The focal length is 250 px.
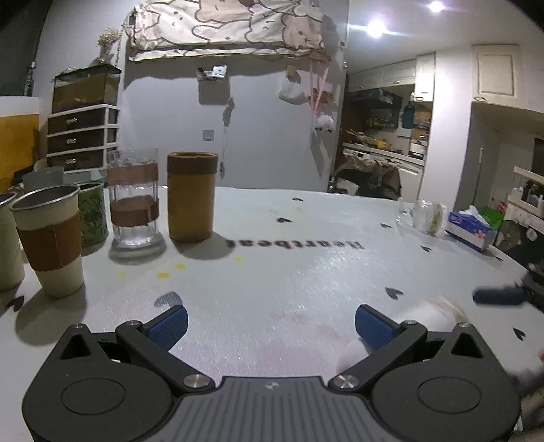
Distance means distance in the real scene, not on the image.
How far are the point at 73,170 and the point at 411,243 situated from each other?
4.128 ft

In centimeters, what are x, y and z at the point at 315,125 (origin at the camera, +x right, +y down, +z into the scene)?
(22.5, -63.2, 118.3)

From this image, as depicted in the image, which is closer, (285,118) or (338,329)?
(338,329)

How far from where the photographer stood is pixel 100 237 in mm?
317

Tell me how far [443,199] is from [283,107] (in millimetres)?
1427

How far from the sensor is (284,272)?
0.305 metres

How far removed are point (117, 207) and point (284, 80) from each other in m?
1.125

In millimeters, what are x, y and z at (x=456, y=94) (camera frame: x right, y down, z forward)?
(1426, -1196, 1294)

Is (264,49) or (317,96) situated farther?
(317,96)

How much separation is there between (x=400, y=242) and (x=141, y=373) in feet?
1.579

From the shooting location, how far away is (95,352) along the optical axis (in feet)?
0.210

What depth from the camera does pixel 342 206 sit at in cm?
61.2

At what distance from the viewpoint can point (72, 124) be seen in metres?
0.743

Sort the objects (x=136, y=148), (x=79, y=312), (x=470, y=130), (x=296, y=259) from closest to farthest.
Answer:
(x=79, y=312), (x=296, y=259), (x=136, y=148), (x=470, y=130)

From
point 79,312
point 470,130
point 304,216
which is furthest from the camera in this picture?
point 470,130

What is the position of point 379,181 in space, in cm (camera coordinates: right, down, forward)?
(62.7, -39.0, 135.6)

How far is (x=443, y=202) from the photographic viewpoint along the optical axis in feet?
5.368

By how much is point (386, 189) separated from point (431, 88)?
4.127 ft

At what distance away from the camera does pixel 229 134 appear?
3.772ft

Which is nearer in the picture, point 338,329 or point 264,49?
point 338,329

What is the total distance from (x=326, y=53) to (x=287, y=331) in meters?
1.375

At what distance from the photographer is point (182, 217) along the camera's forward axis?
33.5cm

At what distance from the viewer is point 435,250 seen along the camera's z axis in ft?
1.401
